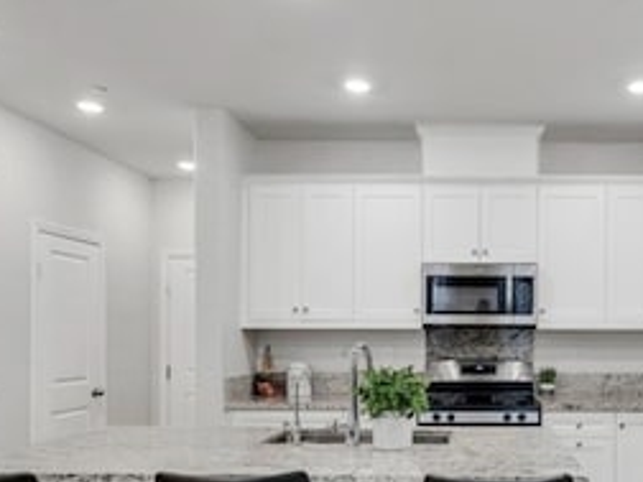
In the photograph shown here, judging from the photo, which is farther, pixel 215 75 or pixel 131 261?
pixel 131 261

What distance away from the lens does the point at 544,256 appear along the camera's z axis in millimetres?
4691

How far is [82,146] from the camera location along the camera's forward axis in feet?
19.4

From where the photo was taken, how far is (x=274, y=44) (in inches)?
147

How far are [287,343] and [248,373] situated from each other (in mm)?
356

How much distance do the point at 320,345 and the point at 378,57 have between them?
7.27ft

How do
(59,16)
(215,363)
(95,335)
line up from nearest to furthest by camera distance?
(59,16), (215,363), (95,335)

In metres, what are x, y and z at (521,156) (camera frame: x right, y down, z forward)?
(1.33, -0.55, 4.75)

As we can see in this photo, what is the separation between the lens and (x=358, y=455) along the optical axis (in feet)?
8.04

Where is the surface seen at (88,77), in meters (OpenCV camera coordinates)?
(-1.18, -0.84, 4.42)

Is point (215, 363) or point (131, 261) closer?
point (215, 363)

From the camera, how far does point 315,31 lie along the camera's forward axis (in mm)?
3549

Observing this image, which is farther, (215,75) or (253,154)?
(253,154)

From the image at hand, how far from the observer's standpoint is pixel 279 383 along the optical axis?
5182mm

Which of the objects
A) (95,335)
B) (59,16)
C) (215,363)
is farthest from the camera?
(95,335)

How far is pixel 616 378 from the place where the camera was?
476cm

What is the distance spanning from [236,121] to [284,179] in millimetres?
472

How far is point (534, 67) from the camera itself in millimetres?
3764

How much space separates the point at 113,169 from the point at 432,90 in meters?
3.05

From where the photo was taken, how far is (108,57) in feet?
13.4

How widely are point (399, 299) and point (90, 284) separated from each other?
2.35m

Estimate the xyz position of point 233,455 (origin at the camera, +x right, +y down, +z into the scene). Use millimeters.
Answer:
(-290, 751, 2584)

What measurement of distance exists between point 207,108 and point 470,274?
1919 mm
